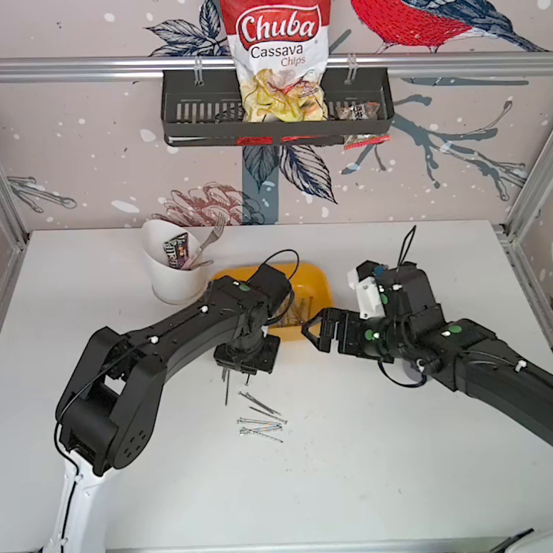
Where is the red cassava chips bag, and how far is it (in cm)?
(279, 29), 81.6 cm
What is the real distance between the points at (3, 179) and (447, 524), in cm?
110.6
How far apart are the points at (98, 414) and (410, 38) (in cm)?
84.5
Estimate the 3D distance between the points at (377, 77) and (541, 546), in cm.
76.2
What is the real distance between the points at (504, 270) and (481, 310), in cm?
15.2
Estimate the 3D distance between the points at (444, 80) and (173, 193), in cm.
62.4
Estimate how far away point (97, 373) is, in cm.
55.2
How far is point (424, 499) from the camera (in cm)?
84.8
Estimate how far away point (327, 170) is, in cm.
118.4
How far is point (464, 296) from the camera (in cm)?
111.2
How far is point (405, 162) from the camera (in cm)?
117.4
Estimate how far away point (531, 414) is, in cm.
52.4
